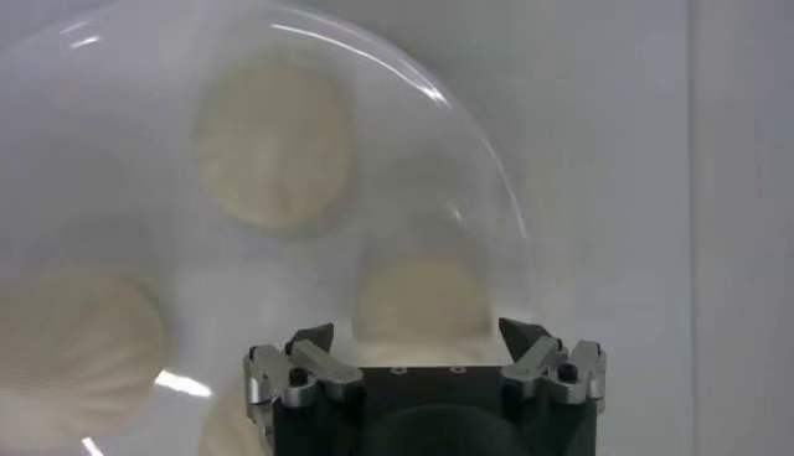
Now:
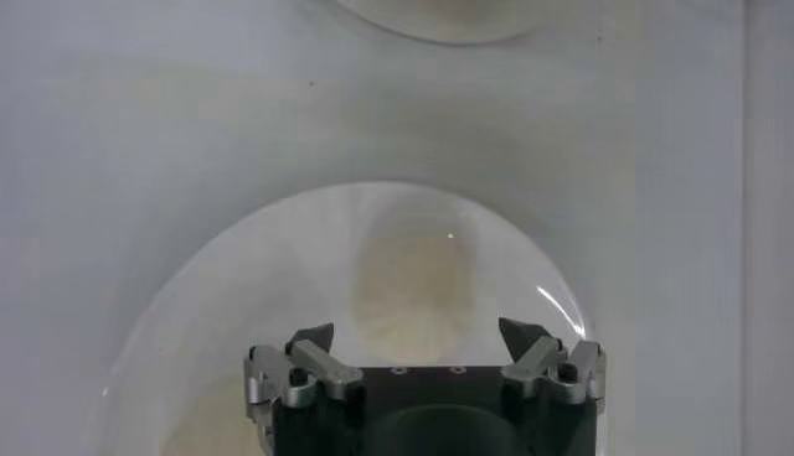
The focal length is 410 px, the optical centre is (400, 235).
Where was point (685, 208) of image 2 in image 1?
[620, 29]
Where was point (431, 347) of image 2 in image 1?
[311, 209]
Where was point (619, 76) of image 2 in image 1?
out of view
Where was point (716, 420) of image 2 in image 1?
[664, 273]
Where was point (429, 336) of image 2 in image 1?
[307, 196]
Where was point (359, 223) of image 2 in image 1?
[185, 51]
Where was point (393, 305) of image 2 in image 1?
[254, 159]
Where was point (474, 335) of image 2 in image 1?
[365, 191]
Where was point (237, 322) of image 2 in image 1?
[40, 194]
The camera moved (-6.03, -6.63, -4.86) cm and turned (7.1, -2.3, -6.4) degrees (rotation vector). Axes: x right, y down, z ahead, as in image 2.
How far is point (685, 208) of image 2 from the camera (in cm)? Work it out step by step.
Match in image 1: (620, 29)
Lens distortion: small
Corrected for the turn = (620, 29) rotated by (-7.1, 2.3, 6.4) degrees = (649, 111)
Shift in y = 111 - 208 = -97 px
Pixels from centre = 111 - 235 = -124 px
Depth = (focal length * move down - pixels from centre * move ahead) / shift = (410 * (-6.63) - (-124) * (-4.86)) / (-97) = (-2718.3 - 602.64) / (-97) = -3320.94 / (-97) = 34.2 cm
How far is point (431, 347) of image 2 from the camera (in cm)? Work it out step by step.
Match in image 1: (311, 209)
Lens distortion: small
Corrected for the turn = (311, 209) rotated by (-7.1, 2.3, 6.4) degrees = (329, 251)
Shift in x = 329 - 431 = -102 px
Pixels from centre = 329 - 400 = -71 px
Depth = (focal length * move right - pixels from centre * move ahead) / shift = (410 * (-6.03) - (-71) * (-4.86)) / (-102) = (-2472.3 - 345.06) / (-102) = -2817.36 / (-102) = 27.6 cm
